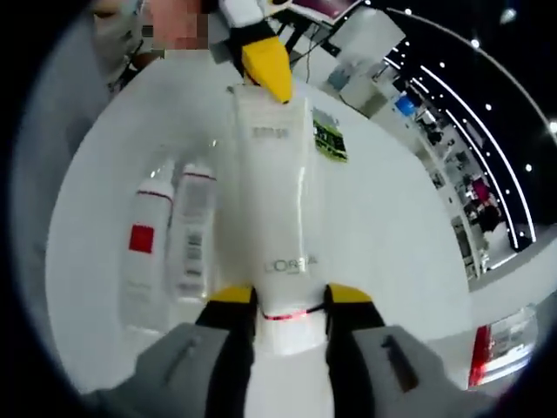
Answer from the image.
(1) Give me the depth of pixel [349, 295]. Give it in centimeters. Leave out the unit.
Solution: 9
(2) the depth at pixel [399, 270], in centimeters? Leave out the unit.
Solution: 22
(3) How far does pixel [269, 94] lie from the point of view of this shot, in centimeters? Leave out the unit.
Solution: 10
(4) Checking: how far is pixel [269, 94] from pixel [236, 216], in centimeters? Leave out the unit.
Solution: 10
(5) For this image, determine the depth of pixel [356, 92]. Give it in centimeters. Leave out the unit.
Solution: 297
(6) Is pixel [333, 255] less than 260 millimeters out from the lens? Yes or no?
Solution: Yes
